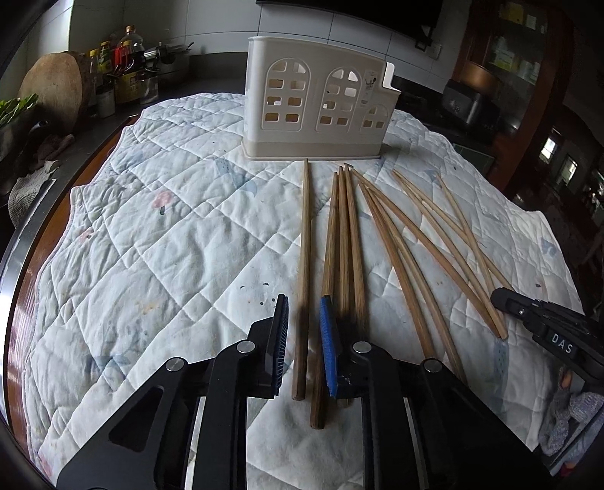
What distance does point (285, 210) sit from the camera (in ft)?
0.660

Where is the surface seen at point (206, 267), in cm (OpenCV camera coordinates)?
(-6.8, 1.6, 15.1)

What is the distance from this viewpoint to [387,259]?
180 millimetres

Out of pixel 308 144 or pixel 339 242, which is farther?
pixel 308 144

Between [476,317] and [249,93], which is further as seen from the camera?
[249,93]

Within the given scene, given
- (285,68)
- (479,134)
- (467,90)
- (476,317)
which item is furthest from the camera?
(479,134)

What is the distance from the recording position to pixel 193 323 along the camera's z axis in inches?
4.85

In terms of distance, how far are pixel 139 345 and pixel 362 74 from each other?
311mm

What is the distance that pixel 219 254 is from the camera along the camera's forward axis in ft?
0.525

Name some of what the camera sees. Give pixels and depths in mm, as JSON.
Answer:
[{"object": "cream plastic utensil holder", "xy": [317, 101], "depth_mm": 215}, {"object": "brown wooden chopstick", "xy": [304, 241], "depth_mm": 174}]

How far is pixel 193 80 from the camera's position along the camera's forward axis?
2.323 ft

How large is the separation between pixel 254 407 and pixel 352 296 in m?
0.093

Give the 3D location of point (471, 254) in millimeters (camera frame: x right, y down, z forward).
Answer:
(181, 12, 205)

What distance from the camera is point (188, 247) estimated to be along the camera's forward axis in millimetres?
160

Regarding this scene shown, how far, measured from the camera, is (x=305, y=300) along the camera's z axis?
5.60 inches

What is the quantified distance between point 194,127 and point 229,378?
37.1 cm

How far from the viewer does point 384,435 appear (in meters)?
0.040

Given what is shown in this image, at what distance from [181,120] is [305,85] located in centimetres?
26.0
